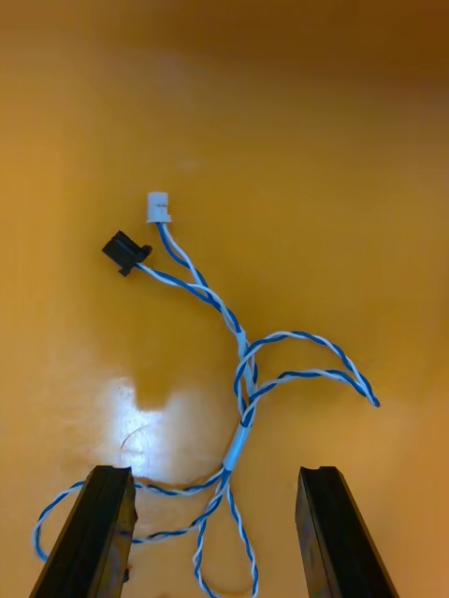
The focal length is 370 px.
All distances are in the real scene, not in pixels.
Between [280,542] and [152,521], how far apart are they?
0.05m

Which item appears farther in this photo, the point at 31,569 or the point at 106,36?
the point at 31,569

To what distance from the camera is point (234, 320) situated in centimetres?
11.6

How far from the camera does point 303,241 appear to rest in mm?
111

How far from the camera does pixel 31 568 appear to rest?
0.483 ft

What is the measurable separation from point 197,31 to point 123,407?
0.377ft

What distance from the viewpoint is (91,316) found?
0.384 feet

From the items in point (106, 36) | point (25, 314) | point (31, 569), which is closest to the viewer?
point (106, 36)

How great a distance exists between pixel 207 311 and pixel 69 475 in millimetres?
81

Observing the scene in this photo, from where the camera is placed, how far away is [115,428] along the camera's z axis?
0.13 m

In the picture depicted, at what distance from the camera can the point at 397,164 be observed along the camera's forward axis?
0.10 m

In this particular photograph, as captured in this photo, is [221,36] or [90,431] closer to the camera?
[221,36]

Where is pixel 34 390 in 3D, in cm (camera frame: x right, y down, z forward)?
(-6.2, 3.1, 12.4)

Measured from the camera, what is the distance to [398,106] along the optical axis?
0.329 ft

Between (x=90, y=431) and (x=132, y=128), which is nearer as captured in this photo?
(x=132, y=128)

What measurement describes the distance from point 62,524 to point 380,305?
142 millimetres

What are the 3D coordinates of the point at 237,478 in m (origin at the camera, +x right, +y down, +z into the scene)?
(0.008, 0.067, 0.136)

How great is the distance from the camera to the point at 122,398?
125mm

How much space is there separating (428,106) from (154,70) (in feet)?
0.25

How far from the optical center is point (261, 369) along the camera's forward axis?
12.3cm

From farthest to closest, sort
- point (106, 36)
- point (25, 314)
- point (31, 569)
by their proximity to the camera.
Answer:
point (31, 569) → point (25, 314) → point (106, 36)

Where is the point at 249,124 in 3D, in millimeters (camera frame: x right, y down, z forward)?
(9, -48, 101)
